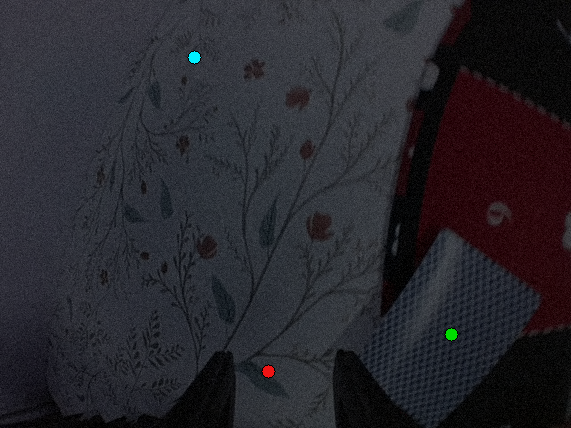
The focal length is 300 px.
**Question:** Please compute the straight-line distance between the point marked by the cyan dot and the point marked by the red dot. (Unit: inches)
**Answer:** 8.8 in.

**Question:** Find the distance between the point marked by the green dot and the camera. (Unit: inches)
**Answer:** 4.7 in.

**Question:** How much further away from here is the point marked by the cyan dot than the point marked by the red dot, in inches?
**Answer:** 1.7 in.

